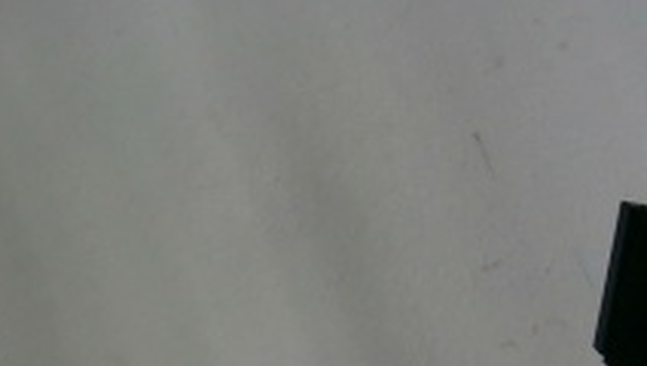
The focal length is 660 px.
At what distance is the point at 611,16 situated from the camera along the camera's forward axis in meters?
0.24

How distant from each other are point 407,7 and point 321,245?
8.9 cm

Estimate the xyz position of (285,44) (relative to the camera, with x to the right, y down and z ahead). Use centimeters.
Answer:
(-1.4, -5.0, 23.8)

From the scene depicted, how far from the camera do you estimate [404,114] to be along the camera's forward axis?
23.8 cm

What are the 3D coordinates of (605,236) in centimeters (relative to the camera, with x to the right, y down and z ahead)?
(9.3, 1.8, 23.9)

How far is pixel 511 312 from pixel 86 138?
0.528ft

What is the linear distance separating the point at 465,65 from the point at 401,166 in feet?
0.14

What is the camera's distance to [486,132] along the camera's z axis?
23.9cm

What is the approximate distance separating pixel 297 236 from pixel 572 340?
3.86 inches

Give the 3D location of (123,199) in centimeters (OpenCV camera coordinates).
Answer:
(-7.3, 0.6, 23.3)

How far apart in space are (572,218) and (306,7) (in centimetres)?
11.6

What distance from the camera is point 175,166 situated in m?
0.23

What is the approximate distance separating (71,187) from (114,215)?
0.76 inches

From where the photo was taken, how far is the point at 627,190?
0.24m

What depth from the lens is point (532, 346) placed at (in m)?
0.24

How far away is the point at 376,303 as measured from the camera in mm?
235

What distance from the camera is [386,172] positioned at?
23.7 centimetres

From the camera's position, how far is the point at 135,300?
23.2cm
